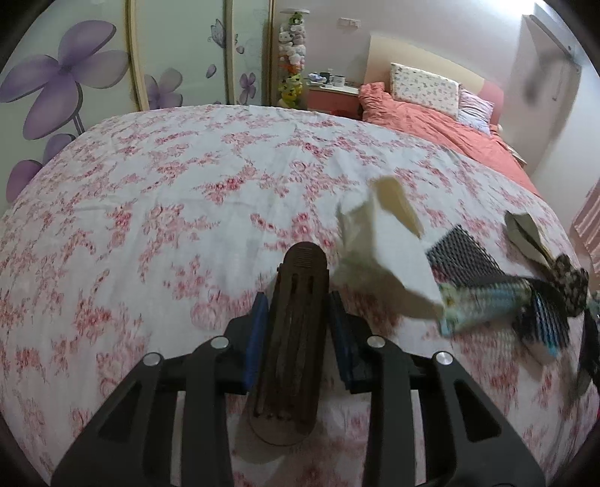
**Question:** Camera distance of the flowered bedspread at (158, 209)?
[A] 17 centimetres
[B] 33 centimetres
**Answer:** [A]

**Question:** Estimate depth: the blue tissue pack at (484, 304).
[A] 18 centimetres
[B] 12 centimetres
**Answer:** [B]

**Question:** What is the depth value of the spot at (396, 141)?
[A] 29 centimetres
[B] 64 centimetres
**Answer:** [A]

**Question:** In this picture, how far from the camera is the spot at (332, 79)?
[A] 158 centimetres
[B] 315 centimetres
**Answer:** [A]

**Question:** How far into the scene is the spot at (474, 103), counting from the camera?
[A] 134 centimetres
[B] 588 centimetres
[C] 280 centimetres
**Answer:** [A]

